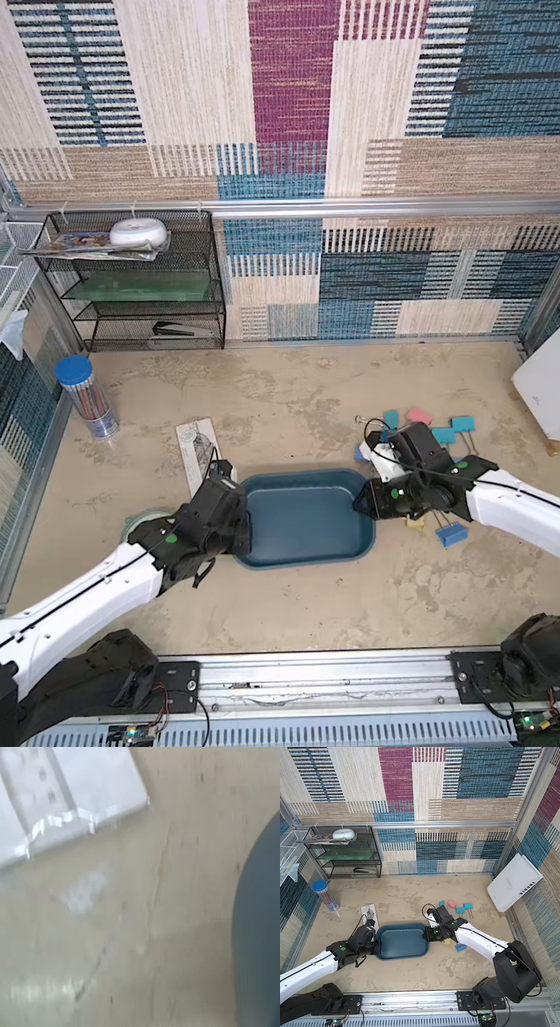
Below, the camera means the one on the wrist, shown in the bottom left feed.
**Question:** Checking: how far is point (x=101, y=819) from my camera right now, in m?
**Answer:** 0.17 m

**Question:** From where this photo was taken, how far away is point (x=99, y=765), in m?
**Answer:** 0.17 m

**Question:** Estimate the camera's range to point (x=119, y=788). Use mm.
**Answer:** 168 mm

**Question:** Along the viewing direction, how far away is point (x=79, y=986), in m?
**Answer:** 0.17 m

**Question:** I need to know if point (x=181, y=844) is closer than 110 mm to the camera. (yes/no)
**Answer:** no

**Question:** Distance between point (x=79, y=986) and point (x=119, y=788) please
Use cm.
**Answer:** 8 cm

